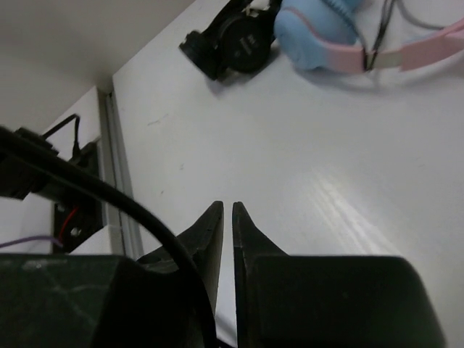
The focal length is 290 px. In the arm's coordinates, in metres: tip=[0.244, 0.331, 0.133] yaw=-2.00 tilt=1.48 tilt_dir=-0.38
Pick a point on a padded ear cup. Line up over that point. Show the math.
Padded ear cup: at (303, 22)
Going straight down, the gripper lands at: (301, 264)
Offset right in the picture ≈ 0.055 m
Offset up in the picture ≈ 0.202 m
Picture right, in the arm's axes = (cos(yaw), sin(yaw)) = (cos(-2.00), sin(-2.00)) = (-0.416, -0.909)
Picture up, in the arm's axes = (-sin(yaw), cos(yaw)) = (0.909, -0.416)
Move = offset right × picture right + offset up × picture up = 0.055 × (-0.416, -0.909) + 0.202 × (0.909, -0.416) = (0.161, -0.134) m
Target = tip + move = (0.244, 0.331) + (0.161, -0.134) = (0.405, 0.197) m
Distance to move = √(0.161² + (-0.134)²) = 0.209 m
Lined up already (within 0.02 m)? 0.209 ≥ 0.02, so no
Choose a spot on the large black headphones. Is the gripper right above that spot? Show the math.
Large black headphones: at (235, 41)
Going straight down, the gripper lands at: (301, 264)
Offset right in the picture ≈ -0.030 m
Offset up in the picture ≈ 0.259 m
Picture right, in the arm's axes = (cos(yaw), sin(yaw)) = (cos(-2.00), sin(-2.00)) = (-0.416, -0.909)
Picture up, in the arm's axes = (-sin(yaw), cos(yaw)) = (0.909, -0.416)
Move = offset right × picture right + offset up × picture up = -0.030 × (-0.416, -0.909) + 0.259 × (0.909, -0.416) = (0.248, -0.080) m
Target = tip + move = (0.244, 0.331) + (0.248, -0.080) = (0.492, 0.251) m
Distance to move = √(0.248² + (-0.080)²) = 0.261 m
Lined up (within 0.02 m)? 0.261 ≥ 0.02, so no
